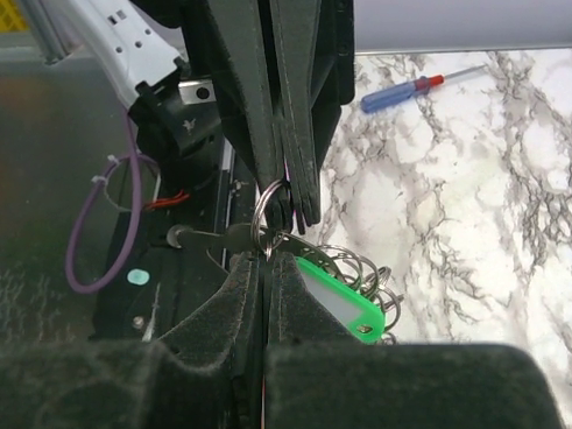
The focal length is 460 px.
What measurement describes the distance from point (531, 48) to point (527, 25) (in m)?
0.06

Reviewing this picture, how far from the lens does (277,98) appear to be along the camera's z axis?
5.80 inches

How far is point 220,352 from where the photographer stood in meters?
0.07

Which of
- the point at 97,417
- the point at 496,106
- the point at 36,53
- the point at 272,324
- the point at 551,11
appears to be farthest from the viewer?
the point at 36,53

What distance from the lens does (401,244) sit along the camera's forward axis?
0.48 meters

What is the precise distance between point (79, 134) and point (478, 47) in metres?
0.59

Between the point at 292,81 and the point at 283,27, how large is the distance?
1.8 centimetres

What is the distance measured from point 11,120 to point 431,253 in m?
0.58

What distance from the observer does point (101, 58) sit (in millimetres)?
420

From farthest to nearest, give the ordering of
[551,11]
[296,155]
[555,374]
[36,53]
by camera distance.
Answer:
[36,53] > [551,11] > [555,374] > [296,155]

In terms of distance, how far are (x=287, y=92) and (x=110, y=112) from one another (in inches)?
21.73

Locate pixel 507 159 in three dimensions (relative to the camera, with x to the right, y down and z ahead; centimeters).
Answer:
(26.6, -6.7, 54.3)

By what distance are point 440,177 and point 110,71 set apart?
1.228 feet

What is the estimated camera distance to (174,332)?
0.09m

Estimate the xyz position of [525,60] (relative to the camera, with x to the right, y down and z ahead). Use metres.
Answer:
(0.348, -0.224, 0.648)

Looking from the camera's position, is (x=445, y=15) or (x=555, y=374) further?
(x=445, y=15)

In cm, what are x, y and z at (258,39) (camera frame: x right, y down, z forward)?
(-0.9, -5.7, 14.7)

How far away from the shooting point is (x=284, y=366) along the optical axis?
0.03 meters

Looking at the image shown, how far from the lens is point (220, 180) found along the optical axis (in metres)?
0.54

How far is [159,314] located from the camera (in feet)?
1.48

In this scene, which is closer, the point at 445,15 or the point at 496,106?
the point at 496,106

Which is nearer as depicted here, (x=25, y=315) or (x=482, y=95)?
(x=25, y=315)

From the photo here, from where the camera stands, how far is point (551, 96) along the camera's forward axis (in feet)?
1.97
